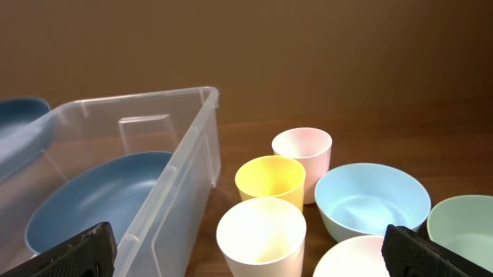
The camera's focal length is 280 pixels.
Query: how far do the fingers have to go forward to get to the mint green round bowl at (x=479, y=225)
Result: 15.3 centimeters.
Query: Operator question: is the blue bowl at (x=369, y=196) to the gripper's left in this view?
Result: Nope.
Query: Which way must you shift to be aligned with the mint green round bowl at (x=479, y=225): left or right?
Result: Right.
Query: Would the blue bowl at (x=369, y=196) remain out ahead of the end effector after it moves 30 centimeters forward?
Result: Nope.
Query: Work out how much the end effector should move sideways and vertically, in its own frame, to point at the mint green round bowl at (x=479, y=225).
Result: Right 23.1 centimeters, down 13.5 centimeters.
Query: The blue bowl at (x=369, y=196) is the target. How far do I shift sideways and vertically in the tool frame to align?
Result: Right 14.5 centimeters, down 15.3 centimeters.
